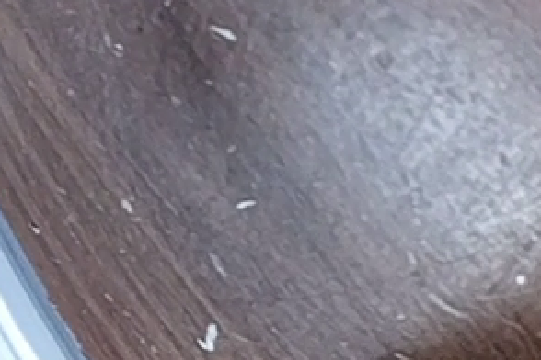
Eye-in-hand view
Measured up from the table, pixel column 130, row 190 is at 0 mm.
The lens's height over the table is 75 mm.
